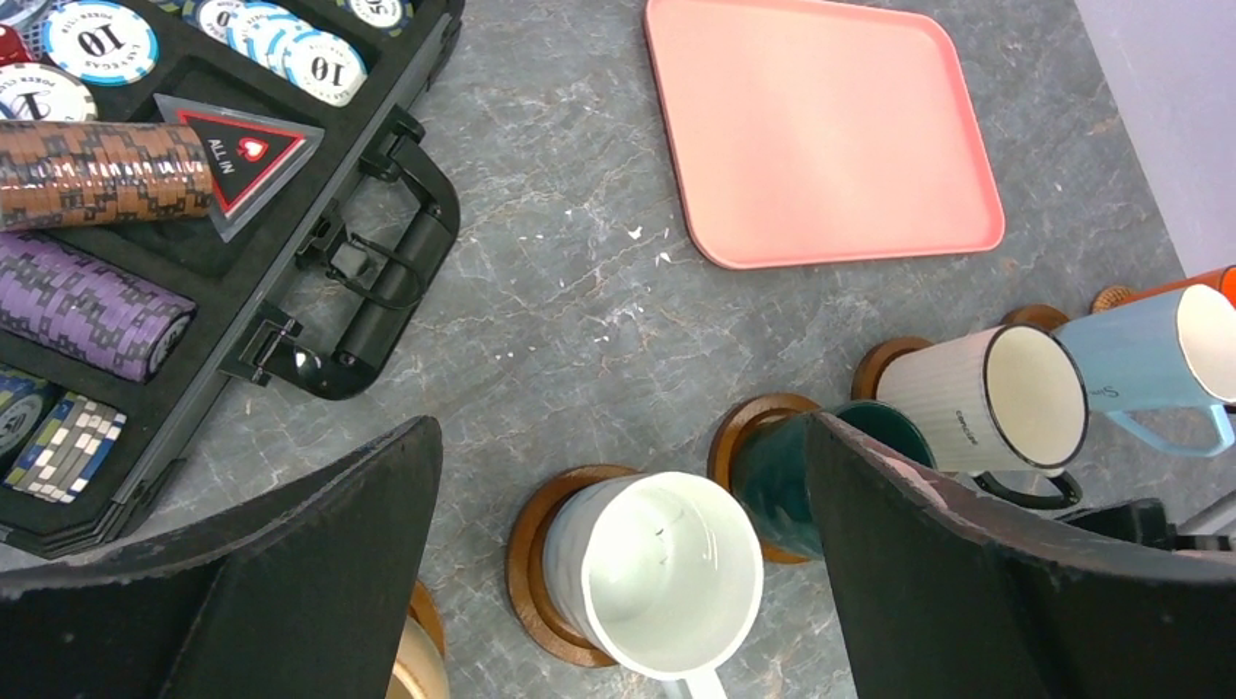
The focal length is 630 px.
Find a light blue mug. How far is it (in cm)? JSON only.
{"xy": [1152, 348], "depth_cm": 42.8}
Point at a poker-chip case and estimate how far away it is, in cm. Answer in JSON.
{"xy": [242, 342], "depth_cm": 27.6}
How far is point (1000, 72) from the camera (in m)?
0.60
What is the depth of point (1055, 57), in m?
0.64
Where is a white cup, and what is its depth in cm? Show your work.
Position in the image: (988, 392)
Opposite edges: (981, 332), (981, 471)
Apparent span = 471 - 332 = 139 px
Physical span ≈ 8.4 cm
Distance from the camera = focal length * physical span / apparent span = 630 * 8.4 / 139 = 38.1 cm
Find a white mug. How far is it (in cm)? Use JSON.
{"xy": [655, 564], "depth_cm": 36.1}
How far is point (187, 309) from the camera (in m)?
0.26
